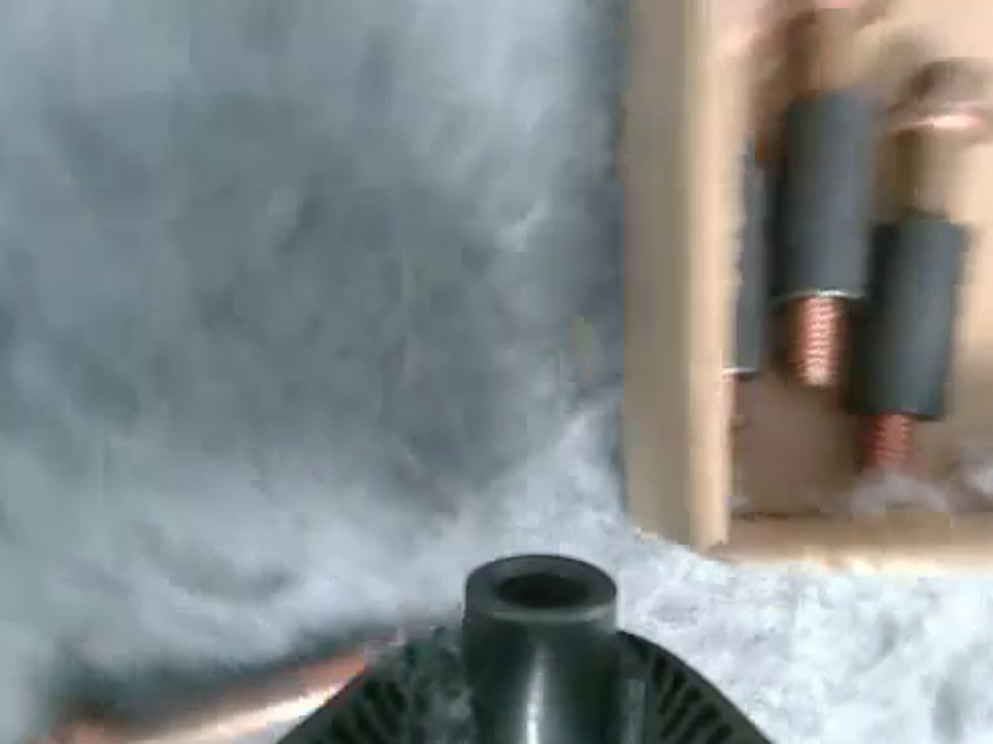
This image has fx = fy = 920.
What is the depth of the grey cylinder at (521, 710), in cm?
11.5
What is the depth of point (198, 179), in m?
0.158
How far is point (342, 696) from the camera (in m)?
0.105
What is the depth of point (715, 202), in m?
0.119
